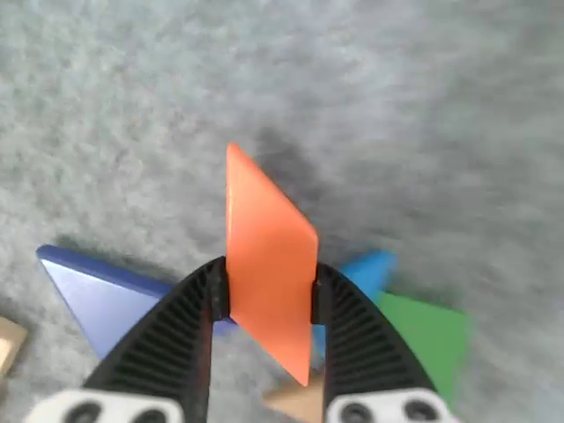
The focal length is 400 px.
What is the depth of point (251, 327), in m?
0.114
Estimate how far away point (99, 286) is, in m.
0.121
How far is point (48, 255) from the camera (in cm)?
11.8
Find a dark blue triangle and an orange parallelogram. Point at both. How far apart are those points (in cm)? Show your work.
Dark blue triangle: pixel (97, 294), depth ≈ 12.1 cm
Orange parallelogram: pixel (269, 282), depth ≈ 10.9 cm
Offset in the image plane ≈ 5.3 cm
Depth offset = 12.1 - 10.9 = 1.2 cm
Distance = √(offset in the image plane² + depth offset²) = √(5.3² + 1.2²) = 5.4 cm
